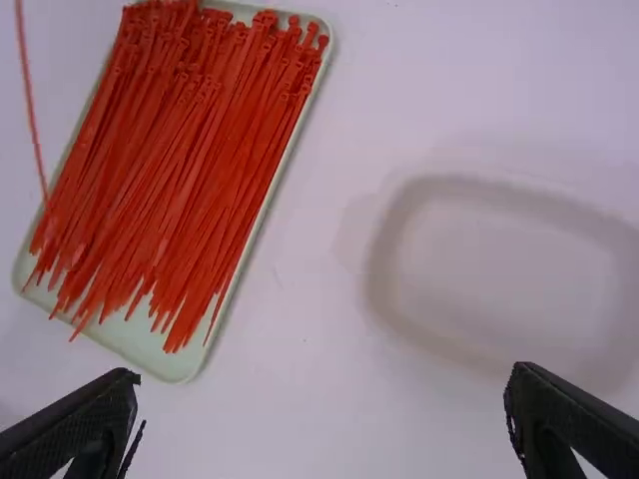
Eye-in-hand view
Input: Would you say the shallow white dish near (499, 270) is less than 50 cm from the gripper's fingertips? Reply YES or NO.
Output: YES
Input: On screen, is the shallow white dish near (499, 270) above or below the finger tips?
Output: above
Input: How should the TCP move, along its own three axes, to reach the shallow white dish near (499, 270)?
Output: right 13.5 cm / down 7.6 cm / forward 19.0 cm
